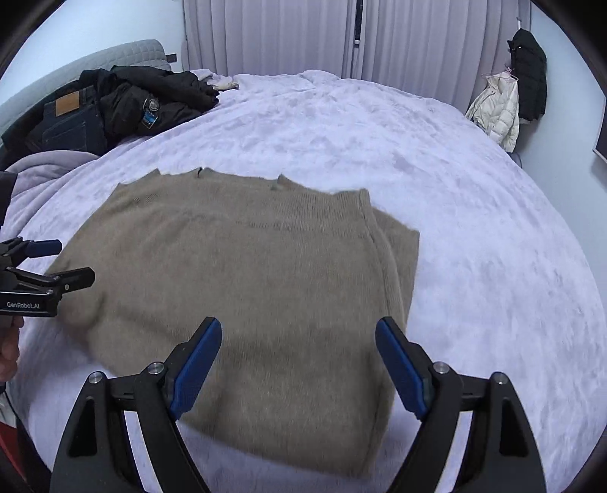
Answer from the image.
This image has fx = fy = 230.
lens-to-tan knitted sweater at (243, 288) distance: 0.188 m
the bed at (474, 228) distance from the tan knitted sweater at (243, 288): 0.303 m
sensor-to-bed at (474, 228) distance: 0.250 m
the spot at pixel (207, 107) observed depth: 0.579 m
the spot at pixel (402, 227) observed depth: 0.235 m
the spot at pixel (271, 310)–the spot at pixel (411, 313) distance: 0.118 m
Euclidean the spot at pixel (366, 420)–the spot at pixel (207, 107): 0.808 m
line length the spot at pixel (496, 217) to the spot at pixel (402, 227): 0.204 m
